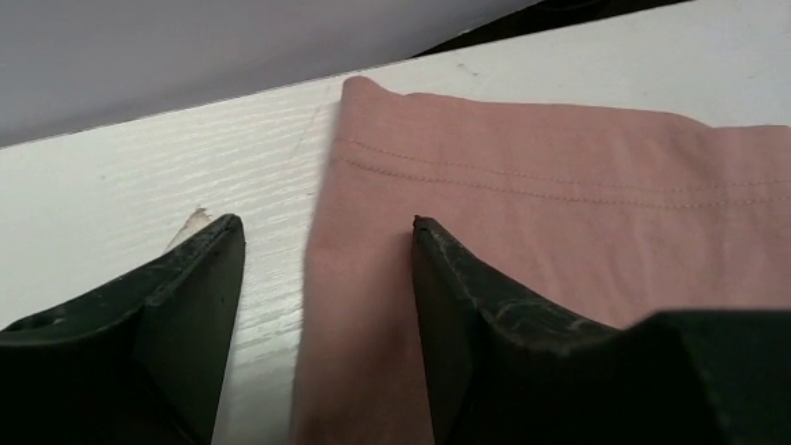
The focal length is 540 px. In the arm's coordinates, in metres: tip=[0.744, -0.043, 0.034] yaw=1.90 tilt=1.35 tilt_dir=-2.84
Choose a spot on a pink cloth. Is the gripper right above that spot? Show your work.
Pink cloth: at (625, 214)
Going straight down, the gripper lands at: (323, 238)
Error right in the picture ≈ 0.098 m
Error up in the picture ≈ 0.012 m
Picture right, in the arm's axes = (cos(yaw), sin(yaw)) = (cos(1.90), sin(1.90)) = (-0.323, 0.946)
Picture up, in the arm's axes = (-sin(yaw), cos(yaw)) = (-0.946, -0.323)
Move = error right × picture right + error up × picture up = 0.098 × (-0.323, 0.946) + 0.012 × (-0.946, -0.323) = (-0.043, 0.089) m
New position = tip + move = (0.744, -0.043) + (-0.043, 0.089) = (0.701, 0.046) m
Distance to move = √((-0.043)² + 0.089²) = 0.099 m
Lined up (within 0.02 m)? 0.099 ≥ 0.02, so no
